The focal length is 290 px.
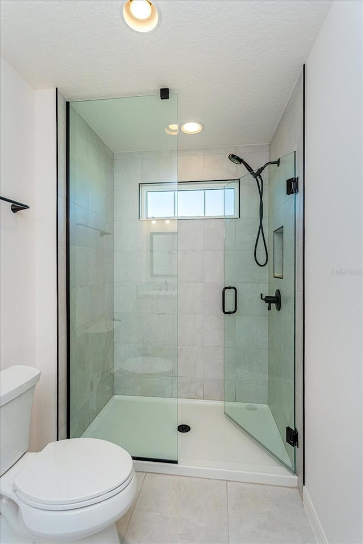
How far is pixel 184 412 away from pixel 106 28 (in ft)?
8.82

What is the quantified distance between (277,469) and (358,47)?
2.17 meters

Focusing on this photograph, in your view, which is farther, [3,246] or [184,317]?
[184,317]

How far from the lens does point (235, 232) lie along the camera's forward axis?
2.42 meters

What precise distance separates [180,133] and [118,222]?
39.0 inches

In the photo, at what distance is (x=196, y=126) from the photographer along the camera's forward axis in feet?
7.47

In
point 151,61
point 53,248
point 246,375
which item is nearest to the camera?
point 151,61

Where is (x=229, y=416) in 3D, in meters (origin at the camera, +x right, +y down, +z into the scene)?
(0.41, 1.23, 2.45)

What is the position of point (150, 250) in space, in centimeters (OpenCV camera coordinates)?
(-21, -15, 196)

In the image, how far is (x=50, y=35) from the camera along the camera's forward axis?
4.58 ft

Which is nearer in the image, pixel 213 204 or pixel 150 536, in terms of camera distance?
pixel 150 536

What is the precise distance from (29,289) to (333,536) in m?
1.94

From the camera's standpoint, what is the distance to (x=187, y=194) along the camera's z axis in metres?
2.73

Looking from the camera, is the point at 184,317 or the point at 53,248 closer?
the point at 53,248

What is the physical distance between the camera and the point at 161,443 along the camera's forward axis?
1924 millimetres

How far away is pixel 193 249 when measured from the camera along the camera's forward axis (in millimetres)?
2719

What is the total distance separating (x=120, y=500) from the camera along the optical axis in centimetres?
116

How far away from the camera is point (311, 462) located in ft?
4.87

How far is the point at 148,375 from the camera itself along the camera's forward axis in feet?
6.65

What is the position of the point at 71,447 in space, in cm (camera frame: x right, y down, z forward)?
(-53, 86, 140)

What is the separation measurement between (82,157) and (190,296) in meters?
1.49

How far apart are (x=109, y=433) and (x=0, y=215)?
158 cm

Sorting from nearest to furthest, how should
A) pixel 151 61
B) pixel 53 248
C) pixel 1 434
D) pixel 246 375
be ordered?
pixel 1 434 → pixel 151 61 → pixel 53 248 → pixel 246 375
